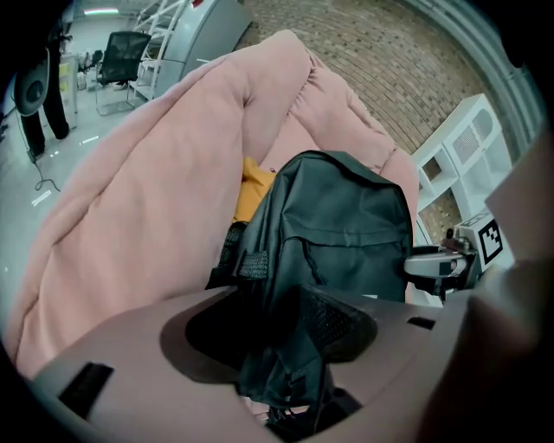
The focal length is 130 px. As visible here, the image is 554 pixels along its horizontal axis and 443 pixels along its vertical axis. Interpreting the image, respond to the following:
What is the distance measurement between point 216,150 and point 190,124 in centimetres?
3.9

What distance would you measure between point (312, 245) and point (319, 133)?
0.963ft

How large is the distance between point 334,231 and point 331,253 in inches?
1.18

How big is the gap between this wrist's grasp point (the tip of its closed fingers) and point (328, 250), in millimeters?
78

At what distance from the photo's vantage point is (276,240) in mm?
130

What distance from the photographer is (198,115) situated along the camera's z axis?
0.104 meters

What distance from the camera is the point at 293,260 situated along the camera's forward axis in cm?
12.8

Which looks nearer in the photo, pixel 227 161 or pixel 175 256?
pixel 175 256

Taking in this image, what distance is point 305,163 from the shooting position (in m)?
0.157

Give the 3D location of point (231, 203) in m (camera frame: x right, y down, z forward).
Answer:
(-0.058, -0.024, 0.162)

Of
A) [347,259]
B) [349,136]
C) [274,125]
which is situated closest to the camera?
[347,259]

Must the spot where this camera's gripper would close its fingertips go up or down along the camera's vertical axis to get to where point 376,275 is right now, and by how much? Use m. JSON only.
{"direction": "down", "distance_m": 0.027}

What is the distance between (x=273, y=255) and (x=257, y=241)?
0.078 feet

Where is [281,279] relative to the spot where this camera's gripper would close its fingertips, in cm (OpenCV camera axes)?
(-0.3, 0.1, 1.0)

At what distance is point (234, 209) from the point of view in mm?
179

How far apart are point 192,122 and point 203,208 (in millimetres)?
92

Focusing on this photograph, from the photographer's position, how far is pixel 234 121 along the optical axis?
0.143 m

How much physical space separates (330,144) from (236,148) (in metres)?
0.264

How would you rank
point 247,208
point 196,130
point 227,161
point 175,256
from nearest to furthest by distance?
point 175,256, point 196,130, point 227,161, point 247,208

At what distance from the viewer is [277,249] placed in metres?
0.128

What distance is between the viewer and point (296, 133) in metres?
0.276

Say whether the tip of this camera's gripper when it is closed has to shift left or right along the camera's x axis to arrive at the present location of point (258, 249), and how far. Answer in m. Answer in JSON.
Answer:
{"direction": "left", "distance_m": 0.026}

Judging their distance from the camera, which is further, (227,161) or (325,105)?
(325,105)

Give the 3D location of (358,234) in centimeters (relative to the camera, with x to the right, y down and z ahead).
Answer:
(12.5, 1.9, 17.7)

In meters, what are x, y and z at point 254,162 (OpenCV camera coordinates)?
(-0.036, -0.103, 0.209)

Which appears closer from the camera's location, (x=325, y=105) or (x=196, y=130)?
(x=196, y=130)

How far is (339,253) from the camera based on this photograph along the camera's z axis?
16.4 cm
